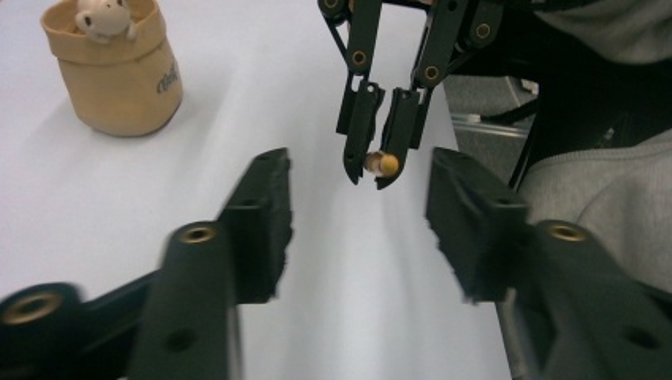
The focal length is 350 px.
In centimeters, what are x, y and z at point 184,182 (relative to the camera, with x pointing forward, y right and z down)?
(24.4, -10.8, -0.5)

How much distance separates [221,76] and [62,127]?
13.6cm

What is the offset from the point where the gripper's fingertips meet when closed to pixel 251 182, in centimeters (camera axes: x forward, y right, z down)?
(-2.1, -3.2, -0.4)

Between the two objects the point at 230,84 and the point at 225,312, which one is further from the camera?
the point at 230,84

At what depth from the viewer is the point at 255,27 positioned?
0.40 meters

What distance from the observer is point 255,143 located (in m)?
0.28

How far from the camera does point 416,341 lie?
0.611 feet

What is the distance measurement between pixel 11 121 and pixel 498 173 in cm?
122.6

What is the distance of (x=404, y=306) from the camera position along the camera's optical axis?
0.20 metres

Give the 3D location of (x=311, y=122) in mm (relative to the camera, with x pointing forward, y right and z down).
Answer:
(298, -21, -58)

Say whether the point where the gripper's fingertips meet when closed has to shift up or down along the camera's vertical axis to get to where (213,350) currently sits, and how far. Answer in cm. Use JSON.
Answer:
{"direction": "down", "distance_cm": 2.1}

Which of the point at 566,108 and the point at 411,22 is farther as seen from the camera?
the point at 411,22

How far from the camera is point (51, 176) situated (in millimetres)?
238

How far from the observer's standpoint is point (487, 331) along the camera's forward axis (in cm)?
19.2

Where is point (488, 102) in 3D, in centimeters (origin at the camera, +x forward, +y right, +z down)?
(145.9, 65.0, -37.5)

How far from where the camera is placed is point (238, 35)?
1.266 feet

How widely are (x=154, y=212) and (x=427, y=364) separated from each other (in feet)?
0.62

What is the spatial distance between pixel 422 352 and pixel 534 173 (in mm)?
212

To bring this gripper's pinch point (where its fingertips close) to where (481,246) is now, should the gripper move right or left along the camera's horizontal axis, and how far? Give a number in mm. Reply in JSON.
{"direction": "right", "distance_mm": 24}

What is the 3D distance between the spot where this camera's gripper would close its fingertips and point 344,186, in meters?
0.14

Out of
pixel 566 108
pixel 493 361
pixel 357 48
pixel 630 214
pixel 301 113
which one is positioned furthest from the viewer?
pixel 566 108

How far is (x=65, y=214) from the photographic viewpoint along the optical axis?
0.721 ft

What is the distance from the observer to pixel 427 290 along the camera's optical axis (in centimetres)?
20.6

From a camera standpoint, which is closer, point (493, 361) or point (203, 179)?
point (493, 361)

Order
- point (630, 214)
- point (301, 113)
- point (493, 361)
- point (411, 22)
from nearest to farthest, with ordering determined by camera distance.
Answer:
point (493, 361), point (630, 214), point (301, 113), point (411, 22)

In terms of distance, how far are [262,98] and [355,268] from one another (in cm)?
18.4

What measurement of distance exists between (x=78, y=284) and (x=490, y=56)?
430 mm
